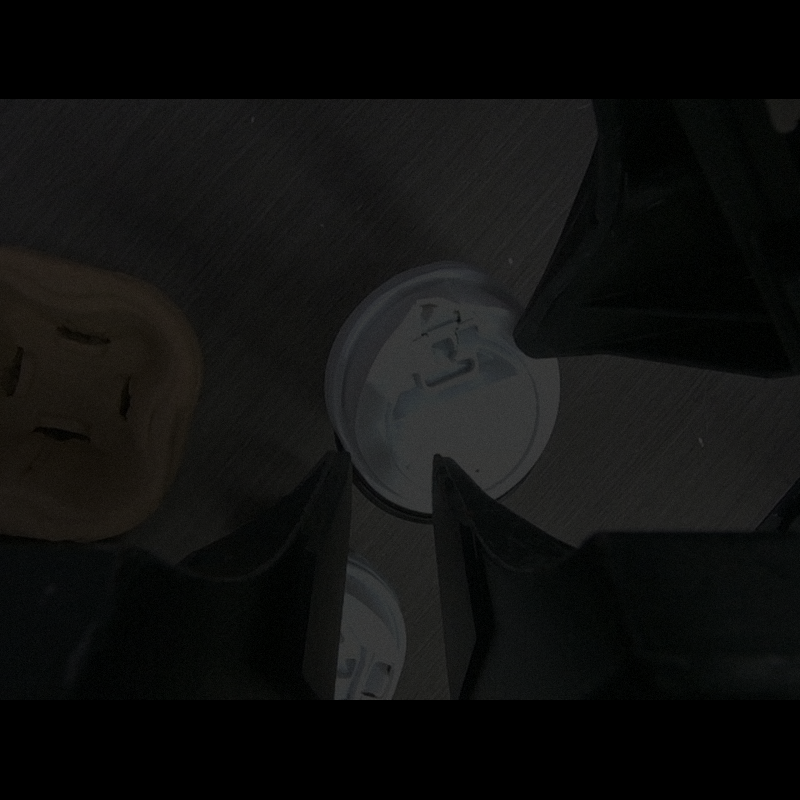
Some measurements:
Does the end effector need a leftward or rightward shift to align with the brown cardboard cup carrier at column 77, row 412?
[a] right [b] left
[b] left
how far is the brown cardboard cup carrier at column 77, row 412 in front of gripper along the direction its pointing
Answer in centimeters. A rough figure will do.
6 centimetres
